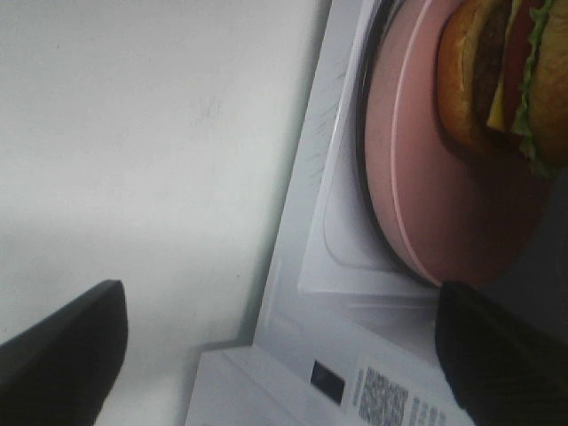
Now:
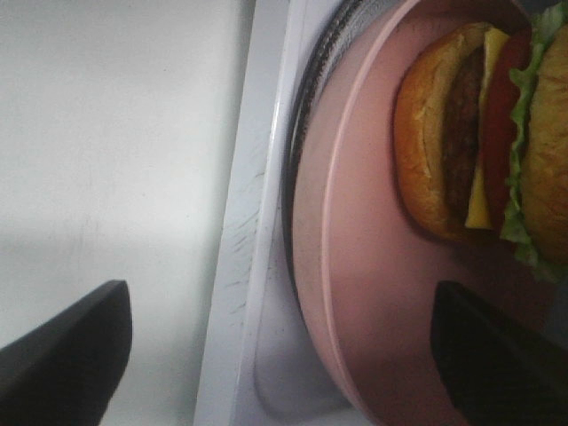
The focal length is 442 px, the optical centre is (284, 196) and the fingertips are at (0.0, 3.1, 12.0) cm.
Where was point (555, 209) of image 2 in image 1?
[550, 109]
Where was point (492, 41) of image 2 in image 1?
out of view
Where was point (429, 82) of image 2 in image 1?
[469, 19]
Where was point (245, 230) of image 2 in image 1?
[325, 117]
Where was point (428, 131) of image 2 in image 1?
[466, 55]
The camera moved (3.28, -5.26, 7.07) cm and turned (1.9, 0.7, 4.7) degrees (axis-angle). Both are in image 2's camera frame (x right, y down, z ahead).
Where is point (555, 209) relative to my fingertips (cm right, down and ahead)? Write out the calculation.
Same point in image 1: (550, 109)
Lens distortion: small
With the camera's turn undone = (550, 109) rotated by (-1.9, -0.7, -4.7) degrees = (534, 104)
Shift in y = 104 - 209 = -105 px
Pixels from centre = 104 - 196 = -92 px
Depth = (focal length * move down - pixels from centre * move ahead) / shift = (442 * (-5.26) - (-92) * 7.07) / (-105) = (-2324.92 - (-650.44)) / (-105) = -1674.48 / (-105) = 15.9 cm
Right of the camera ~ 9.6 cm
Down from the camera ~ 0.4 cm
Offset = (right, down, depth) - fingertips = (9.6, 0.4, 15.9) - (0.0, 3.1, 12.0) = (9.6, -2.7, 3.9) cm
Between the fingers? no
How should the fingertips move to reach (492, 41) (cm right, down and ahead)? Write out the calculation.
Same point in image 1: out of view, so can't triangulate
Depth ~ 18.4 cm
Right of the camera ~ 8.5 cm
Down from the camera ~ -6.4 cm
Offset = (right, down, depth) - fingertips = (8.5, -6.4, 18.4) - (0.0, 3.1, 12.0) = (8.5, -9.5, 6.4) cm
Between the fingers? no
